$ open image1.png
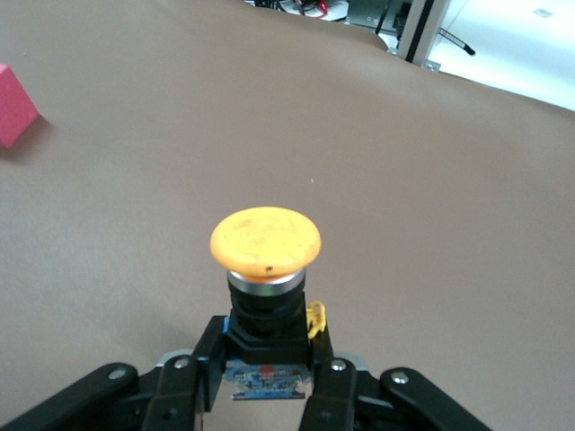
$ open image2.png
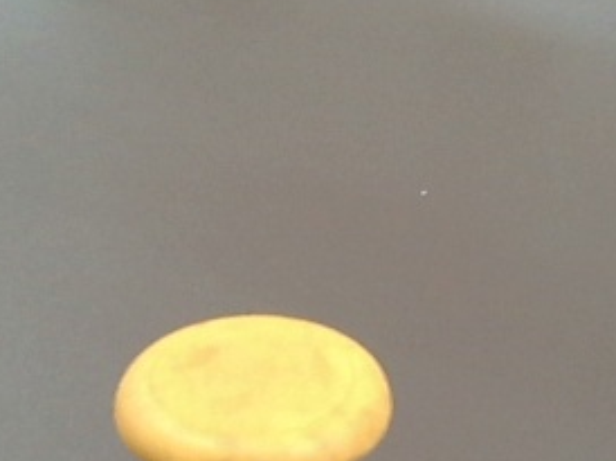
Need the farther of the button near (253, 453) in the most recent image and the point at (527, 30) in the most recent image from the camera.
the point at (527, 30) in the most recent image
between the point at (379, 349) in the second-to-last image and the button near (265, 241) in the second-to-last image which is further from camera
the point at (379, 349) in the second-to-last image
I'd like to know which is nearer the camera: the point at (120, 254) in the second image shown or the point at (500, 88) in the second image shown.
the point at (120, 254) in the second image shown
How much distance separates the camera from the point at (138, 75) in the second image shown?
435 millimetres
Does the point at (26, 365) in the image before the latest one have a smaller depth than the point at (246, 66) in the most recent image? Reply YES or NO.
YES
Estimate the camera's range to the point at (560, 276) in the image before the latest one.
308 millimetres
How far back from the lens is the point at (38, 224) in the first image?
309 millimetres
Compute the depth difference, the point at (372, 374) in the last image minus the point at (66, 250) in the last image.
-188 millimetres
